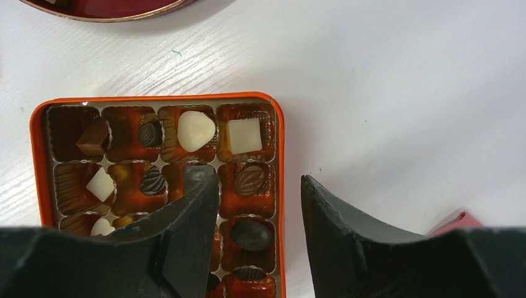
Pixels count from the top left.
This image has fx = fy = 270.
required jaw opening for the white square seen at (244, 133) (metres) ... 0.03
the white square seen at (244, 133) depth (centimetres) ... 22
